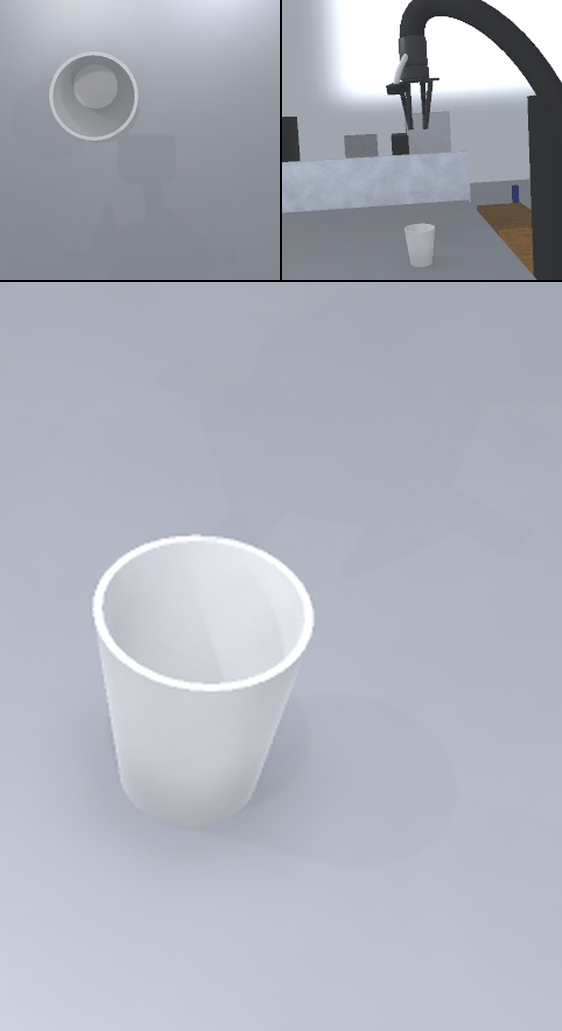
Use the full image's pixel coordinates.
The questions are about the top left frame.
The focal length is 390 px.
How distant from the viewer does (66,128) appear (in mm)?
329

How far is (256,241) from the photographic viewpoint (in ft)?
1.548

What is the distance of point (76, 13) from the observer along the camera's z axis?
0.391 meters

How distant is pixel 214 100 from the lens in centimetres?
42.6

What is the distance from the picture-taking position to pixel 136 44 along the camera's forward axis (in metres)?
0.404

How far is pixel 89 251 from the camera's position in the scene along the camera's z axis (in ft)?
1.495

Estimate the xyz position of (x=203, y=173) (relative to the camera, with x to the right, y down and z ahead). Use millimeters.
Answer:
(71, 37, 445)

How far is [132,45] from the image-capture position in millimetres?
404

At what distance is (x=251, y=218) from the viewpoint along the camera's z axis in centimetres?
46.4

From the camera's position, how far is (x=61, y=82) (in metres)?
0.345

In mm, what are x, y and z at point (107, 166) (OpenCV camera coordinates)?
(-36, 29, 433)
